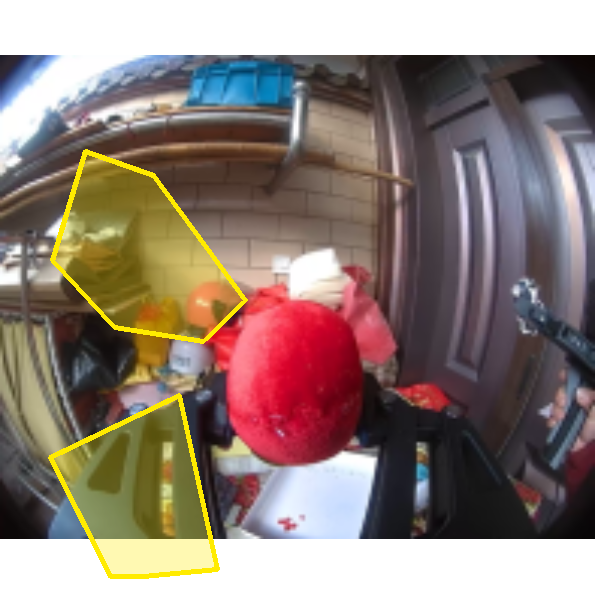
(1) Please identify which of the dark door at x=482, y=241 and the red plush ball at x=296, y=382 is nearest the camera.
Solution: red plush ball
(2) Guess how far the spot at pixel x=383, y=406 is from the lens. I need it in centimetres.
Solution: 7.3
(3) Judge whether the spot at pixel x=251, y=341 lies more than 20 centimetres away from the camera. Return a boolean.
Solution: false
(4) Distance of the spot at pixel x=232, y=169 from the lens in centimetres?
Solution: 97.9
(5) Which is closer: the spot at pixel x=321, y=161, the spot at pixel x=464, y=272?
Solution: spot at pixel x=321, y=161
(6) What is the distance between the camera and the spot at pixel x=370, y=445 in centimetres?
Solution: 6.5
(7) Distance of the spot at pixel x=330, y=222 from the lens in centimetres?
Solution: 114.8
